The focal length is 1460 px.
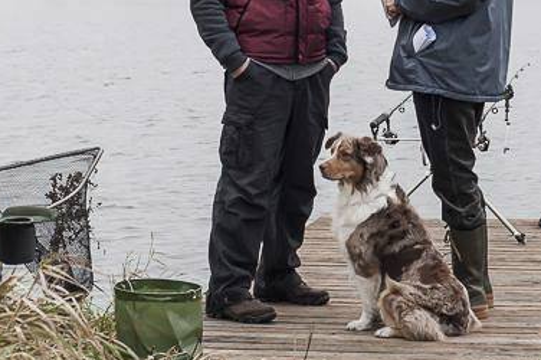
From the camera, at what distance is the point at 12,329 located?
4.13 meters

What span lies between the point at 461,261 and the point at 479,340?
0.56m

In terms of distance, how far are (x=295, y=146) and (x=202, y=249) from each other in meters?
4.83

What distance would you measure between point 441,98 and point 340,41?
68 cm

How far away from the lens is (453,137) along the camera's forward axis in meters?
6.31

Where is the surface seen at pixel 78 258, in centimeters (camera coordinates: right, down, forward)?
(-92, 38, 698)

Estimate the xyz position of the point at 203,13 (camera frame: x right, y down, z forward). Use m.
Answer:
(-0.29, -0.73, 6.36)

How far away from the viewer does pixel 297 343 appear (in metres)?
6.17

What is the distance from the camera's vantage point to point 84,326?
14.1 feet

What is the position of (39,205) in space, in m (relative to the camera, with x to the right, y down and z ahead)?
(-1.06, 0.12, 6.70)

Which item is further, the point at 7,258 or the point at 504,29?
the point at 504,29

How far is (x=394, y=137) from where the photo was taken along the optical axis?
9075 millimetres

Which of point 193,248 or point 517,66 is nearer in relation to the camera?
point 193,248

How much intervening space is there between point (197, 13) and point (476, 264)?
67.4 inches

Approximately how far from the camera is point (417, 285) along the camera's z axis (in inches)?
245

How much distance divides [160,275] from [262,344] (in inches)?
161

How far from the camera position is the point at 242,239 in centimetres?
657

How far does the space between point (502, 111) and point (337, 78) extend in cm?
490

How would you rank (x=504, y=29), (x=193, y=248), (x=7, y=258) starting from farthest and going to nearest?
(x=193, y=248), (x=504, y=29), (x=7, y=258)

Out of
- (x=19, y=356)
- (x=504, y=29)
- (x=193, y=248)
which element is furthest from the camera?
(x=193, y=248)

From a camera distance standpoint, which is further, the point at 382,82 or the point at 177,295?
the point at 382,82

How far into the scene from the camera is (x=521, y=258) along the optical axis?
27.1 ft

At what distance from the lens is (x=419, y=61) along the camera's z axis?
625 centimetres
